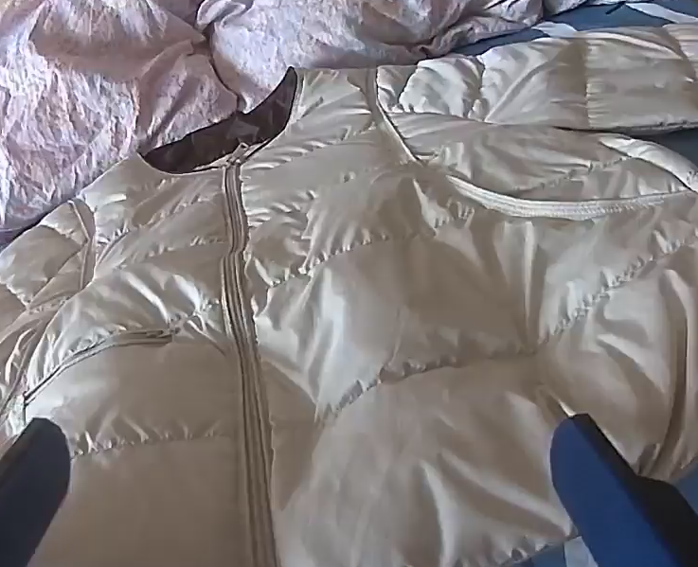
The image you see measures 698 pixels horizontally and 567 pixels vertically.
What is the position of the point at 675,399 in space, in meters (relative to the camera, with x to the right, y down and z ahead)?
(0.121, 0.044, 0.188)

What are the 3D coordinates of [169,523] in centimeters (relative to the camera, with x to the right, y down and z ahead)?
(-7.2, 9.8, 21.4)

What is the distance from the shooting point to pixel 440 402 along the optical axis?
22.5 cm

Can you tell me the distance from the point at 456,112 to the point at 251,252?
0.216 m

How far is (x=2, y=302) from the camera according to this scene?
0.476 meters

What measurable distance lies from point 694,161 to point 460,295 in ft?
0.702

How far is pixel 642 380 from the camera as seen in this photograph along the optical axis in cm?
19.9

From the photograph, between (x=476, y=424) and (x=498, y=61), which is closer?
(x=476, y=424)

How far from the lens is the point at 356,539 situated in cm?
19.2

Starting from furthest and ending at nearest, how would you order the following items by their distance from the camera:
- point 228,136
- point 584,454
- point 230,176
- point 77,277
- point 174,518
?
1. point 228,136
2. point 230,176
3. point 77,277
4. point 174,518
5. point 584,454

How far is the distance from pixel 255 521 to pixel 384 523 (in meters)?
0.055

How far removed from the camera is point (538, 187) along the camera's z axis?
33.4 cm

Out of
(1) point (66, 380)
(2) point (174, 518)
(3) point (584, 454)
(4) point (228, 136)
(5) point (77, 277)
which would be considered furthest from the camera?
(4) point (228, 136)

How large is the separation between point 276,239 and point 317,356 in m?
0.116

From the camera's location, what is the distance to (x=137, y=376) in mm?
293

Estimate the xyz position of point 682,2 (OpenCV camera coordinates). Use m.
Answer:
(0.421, -0.342, 0.575)

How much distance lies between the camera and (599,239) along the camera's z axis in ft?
0.899

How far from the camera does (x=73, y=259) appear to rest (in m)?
0.507

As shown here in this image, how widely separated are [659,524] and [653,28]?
1.746 ft

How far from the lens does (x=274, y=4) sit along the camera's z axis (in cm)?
60.9

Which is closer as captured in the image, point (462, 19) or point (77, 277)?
point (77, 277)

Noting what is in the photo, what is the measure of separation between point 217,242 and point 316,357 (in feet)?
0.519

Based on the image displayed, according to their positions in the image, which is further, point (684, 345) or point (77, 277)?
point (77, 277)
